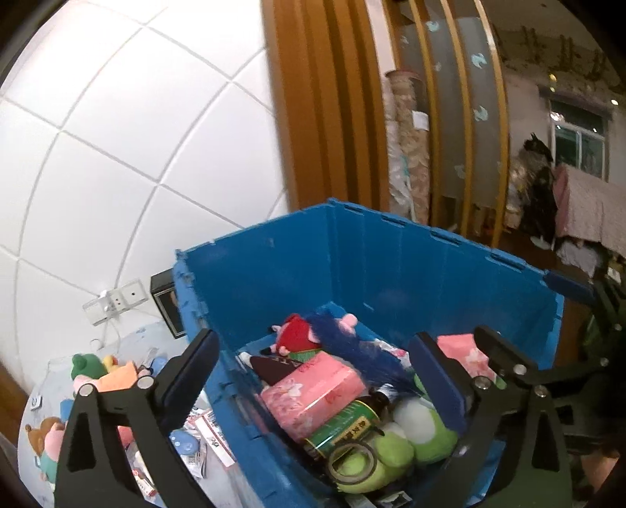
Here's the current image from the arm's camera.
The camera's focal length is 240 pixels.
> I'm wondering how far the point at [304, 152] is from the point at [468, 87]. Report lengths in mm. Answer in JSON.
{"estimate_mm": 1009}
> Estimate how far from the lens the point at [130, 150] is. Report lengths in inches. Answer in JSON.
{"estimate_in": 19.7}
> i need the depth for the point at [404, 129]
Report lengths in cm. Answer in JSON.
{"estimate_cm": 99.0}
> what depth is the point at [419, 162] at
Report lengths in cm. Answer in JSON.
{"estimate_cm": 105.7}
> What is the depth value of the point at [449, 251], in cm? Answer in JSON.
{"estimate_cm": 35.8}
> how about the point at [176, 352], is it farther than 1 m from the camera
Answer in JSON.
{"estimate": false}
